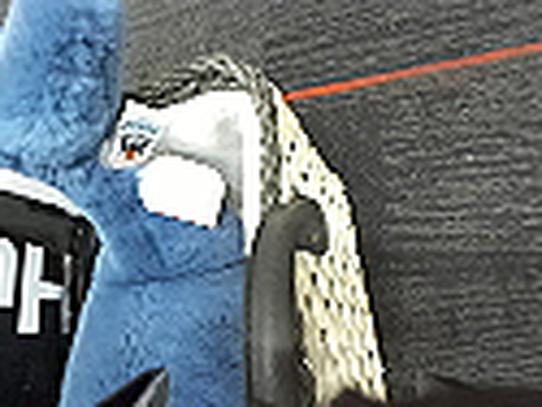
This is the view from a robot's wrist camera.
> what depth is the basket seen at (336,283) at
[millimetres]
Roughly 226 millimetres
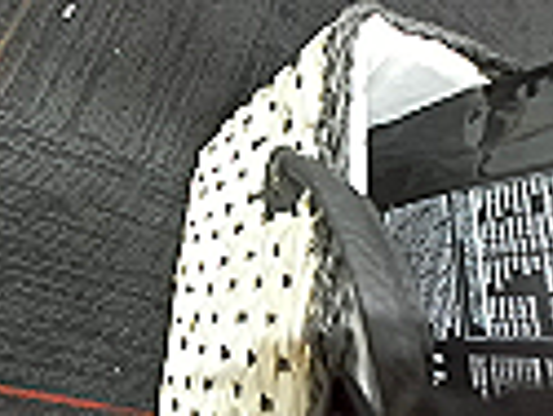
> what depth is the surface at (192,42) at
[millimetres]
Roughly 376 millimetres
